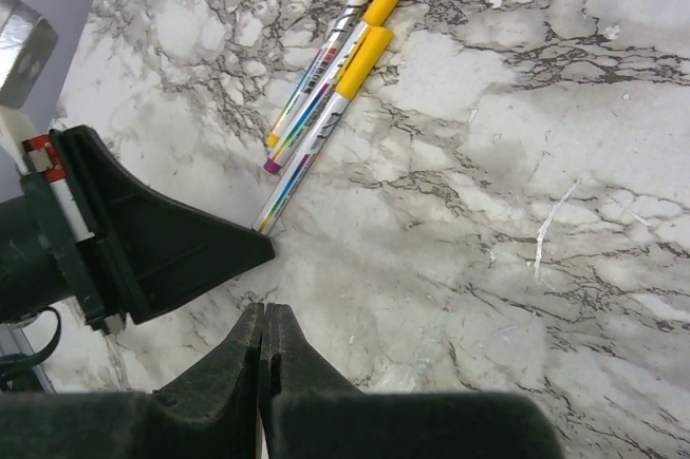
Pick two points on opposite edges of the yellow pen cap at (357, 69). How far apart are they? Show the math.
Actual span ≈ 4.0 cm
Edges: (342, 95), (383, 28)
Apparent span = √((383 − 342)² + (95 − 28)²) = 79 px
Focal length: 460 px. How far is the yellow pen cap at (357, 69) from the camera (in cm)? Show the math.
Depth = focal length × actual span / apparent span = 460 × 4.0 / 79 = 23.3 cm
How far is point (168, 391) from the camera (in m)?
0.08
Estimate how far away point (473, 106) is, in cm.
21.4
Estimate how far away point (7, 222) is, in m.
0.21
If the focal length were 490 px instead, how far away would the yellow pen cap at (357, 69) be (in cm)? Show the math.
Depth = focal length × actual span / apparent span = 490 × 4.0 / 79 = 24.8 cm
